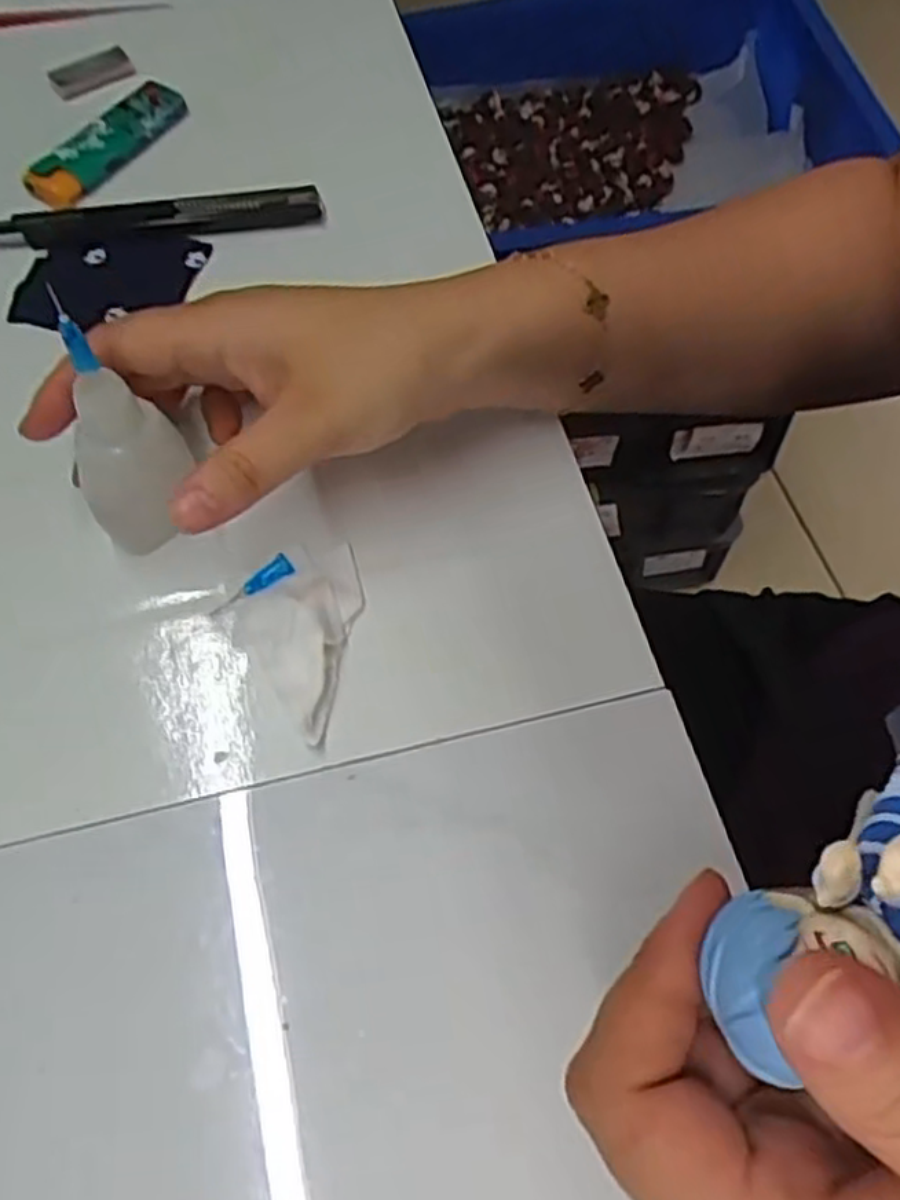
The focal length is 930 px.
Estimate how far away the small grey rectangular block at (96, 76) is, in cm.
42.3
